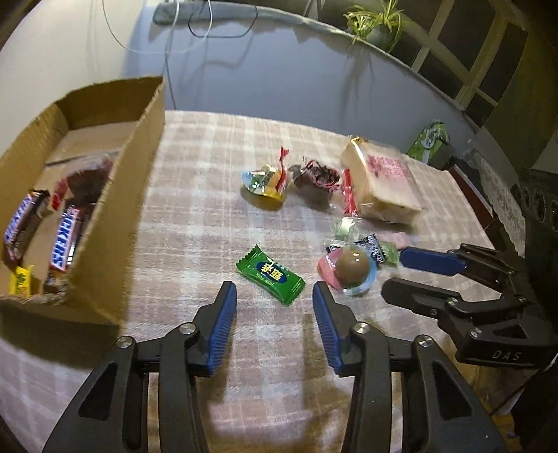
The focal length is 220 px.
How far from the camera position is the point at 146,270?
12.8cm

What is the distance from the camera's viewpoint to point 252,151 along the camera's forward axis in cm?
23.6

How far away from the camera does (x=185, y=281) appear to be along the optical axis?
0.434ft

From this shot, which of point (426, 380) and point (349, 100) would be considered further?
point (349, 100)

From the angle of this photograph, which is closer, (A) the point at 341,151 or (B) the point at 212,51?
(A) the point at 341,151

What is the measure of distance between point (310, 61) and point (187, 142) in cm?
56.6

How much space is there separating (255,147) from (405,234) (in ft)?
0.67

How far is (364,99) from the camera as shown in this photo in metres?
0.66

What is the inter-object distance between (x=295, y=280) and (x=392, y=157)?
0.20 metres

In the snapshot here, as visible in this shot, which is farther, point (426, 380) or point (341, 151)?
point (341, 151)

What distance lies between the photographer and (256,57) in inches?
20.21

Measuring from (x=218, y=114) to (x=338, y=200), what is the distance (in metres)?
0.20

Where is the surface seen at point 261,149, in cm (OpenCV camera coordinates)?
(-2.0, -9.0, 24.3)

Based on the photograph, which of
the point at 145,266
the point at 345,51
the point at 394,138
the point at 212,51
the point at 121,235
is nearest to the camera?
the point at 121,235

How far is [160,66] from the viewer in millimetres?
462

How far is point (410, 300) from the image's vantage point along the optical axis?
112 millimetres

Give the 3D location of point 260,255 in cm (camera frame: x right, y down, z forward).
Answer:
(-1.3, 2.1, 15.9)

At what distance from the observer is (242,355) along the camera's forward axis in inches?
4.51

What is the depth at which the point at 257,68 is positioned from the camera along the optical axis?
54.2 centimetres

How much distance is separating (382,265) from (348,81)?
0.69 m

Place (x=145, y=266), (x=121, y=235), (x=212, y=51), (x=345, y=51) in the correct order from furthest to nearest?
(x=345, y=51), (x=212, y=51), (x=145, y=266), (x=121, y=235)

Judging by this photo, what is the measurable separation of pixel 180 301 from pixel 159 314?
0.67 inches

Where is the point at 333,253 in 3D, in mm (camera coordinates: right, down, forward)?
(44, 22, 173)
